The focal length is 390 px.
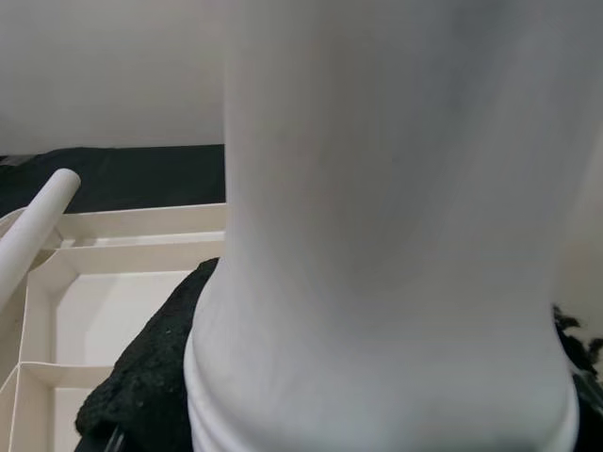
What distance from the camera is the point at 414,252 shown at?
0.104m

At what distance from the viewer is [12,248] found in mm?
328

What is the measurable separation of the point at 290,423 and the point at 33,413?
25.5cm

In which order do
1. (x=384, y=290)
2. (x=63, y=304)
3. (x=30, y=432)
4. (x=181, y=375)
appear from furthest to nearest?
(x=63, y=304), (x=30, y=432), (x=384, y=290), (x=181, y=375)

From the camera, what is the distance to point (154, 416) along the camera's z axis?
5.6cm

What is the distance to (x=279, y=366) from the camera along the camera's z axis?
68 mm

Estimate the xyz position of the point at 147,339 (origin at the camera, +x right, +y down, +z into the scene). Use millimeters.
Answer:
(-26, 18, 63)

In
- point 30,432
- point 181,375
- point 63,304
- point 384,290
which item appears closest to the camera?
point 181,375

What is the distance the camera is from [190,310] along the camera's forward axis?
0.070m

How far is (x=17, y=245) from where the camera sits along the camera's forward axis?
0.332 meters

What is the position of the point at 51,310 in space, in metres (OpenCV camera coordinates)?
(-0.220, 0.066, 0.328)

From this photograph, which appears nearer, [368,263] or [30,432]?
[368,263]

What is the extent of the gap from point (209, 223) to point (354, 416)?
1.090 ft

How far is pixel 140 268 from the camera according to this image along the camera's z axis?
350 mm

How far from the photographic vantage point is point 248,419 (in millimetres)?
62

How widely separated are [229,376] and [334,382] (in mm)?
18

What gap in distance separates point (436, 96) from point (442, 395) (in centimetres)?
7.4

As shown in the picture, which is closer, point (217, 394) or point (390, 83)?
point (217, 394)

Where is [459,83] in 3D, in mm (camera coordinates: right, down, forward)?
(40, -39, 99)

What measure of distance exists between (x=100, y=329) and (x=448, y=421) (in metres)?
0.305

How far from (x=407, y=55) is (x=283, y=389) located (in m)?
0.085

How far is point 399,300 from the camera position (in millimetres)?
92

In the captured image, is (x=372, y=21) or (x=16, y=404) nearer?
(x=372, y=21)
